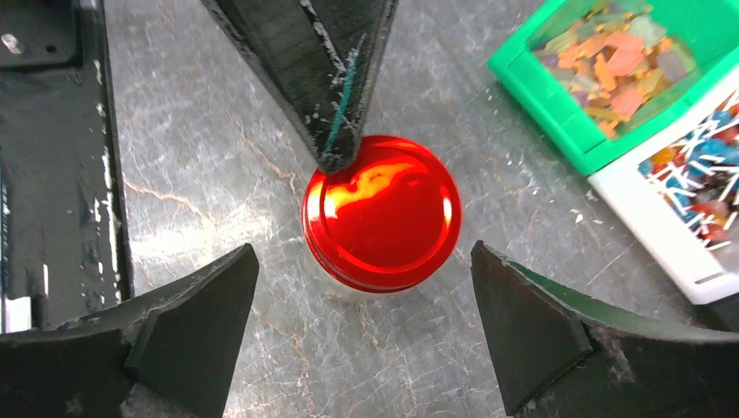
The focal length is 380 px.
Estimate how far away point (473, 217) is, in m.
0.289
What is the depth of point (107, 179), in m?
0.251
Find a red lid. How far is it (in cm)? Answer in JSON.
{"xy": [383, 206], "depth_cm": 14.3}
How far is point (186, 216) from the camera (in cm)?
25.3
